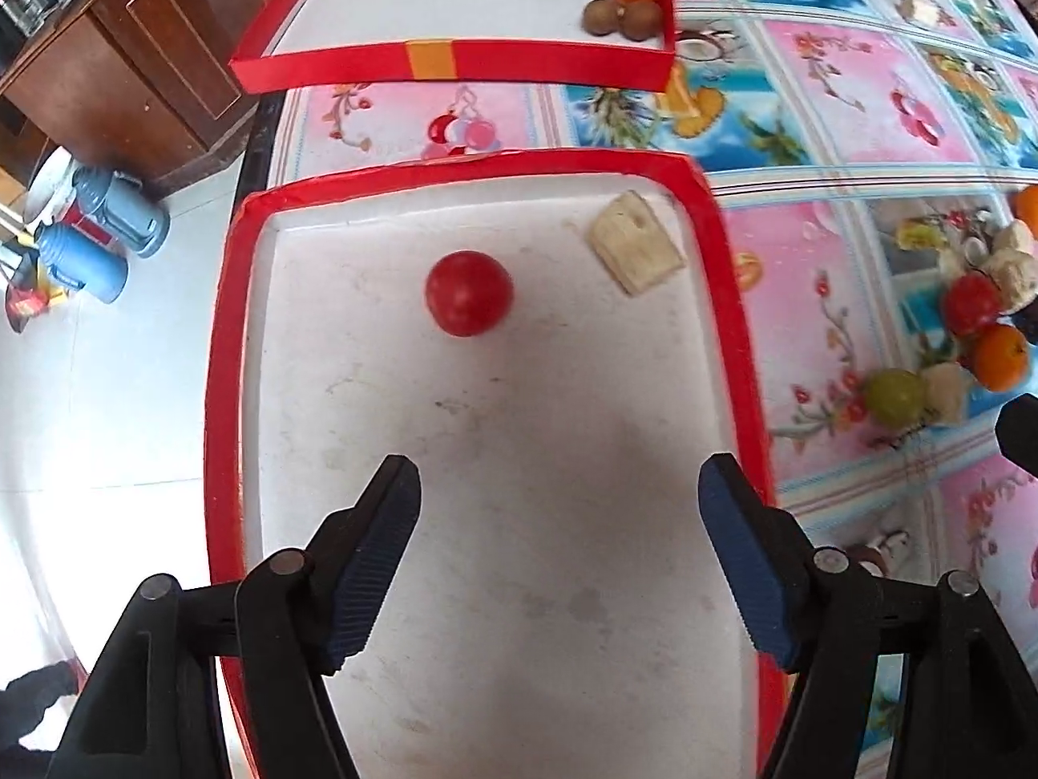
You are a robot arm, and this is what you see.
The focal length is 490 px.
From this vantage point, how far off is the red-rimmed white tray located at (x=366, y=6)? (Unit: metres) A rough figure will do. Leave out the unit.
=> 0.27
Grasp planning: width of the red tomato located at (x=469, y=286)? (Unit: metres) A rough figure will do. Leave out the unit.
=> 0.03
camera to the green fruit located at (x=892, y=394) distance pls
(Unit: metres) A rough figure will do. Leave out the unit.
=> 0.17
